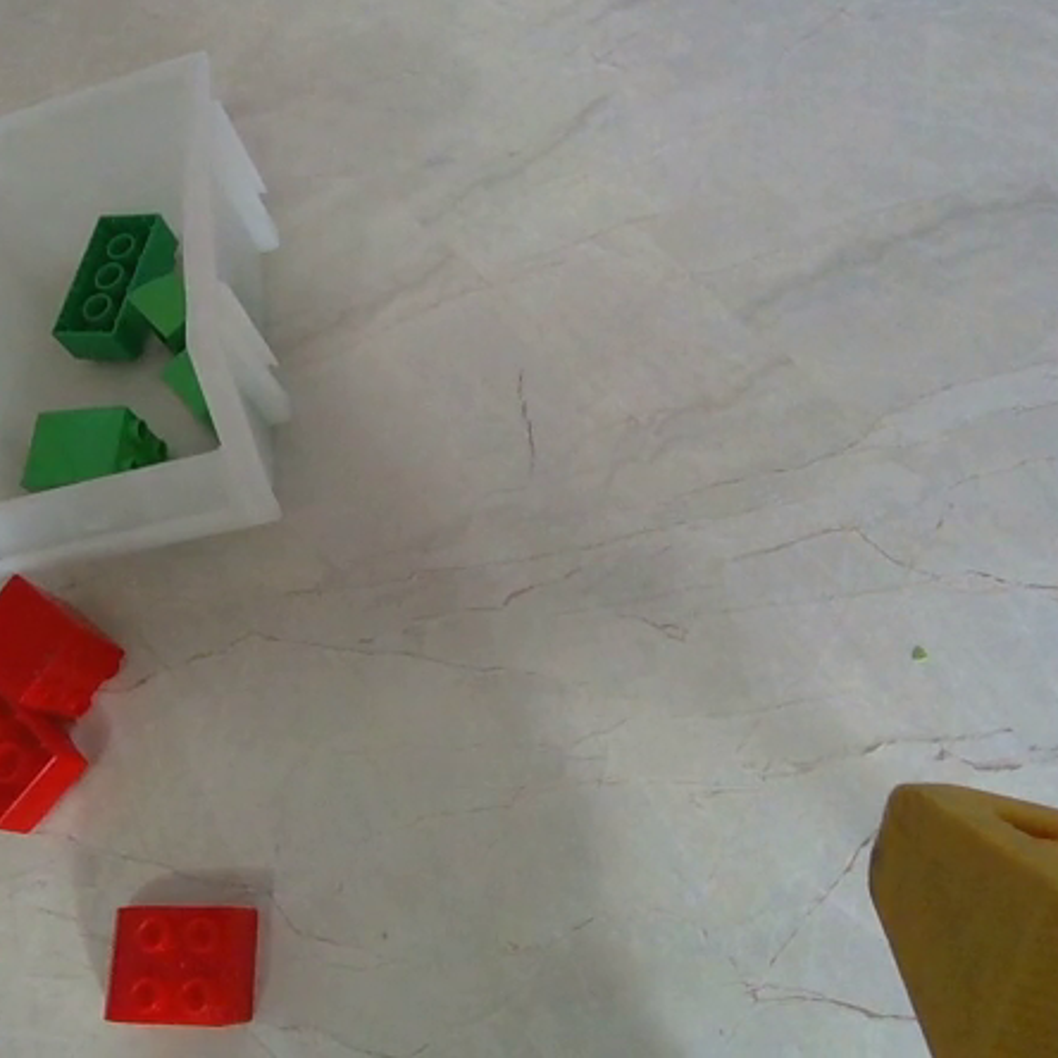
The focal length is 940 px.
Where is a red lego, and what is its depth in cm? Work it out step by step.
Location: (182, 961)
Endpoints: (112, 962), (253, 968)
Size in pixels = √((253 − 112)² + (968 − 962)²) = 141 px
True size ≈ 4.2 cm
Distance = focal length × true size ÷ size in pixels = 940 × 4.2 ÷ 141 = 28.0 cm
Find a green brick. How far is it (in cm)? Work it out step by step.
Location: (98, 439)
Endpoints: (30, 454), (146, 428)
Size in pixels = √((146 − 30)² + (454 − 428)²) = 119 px
True size ≈ 4.5 cm
Distance = focal length × true size ÷ size in pixels = 940 × 4.5 ÷ 119 = 35.5 cm
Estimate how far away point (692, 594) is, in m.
0.298
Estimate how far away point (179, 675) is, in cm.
33.6
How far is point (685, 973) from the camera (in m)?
0.254
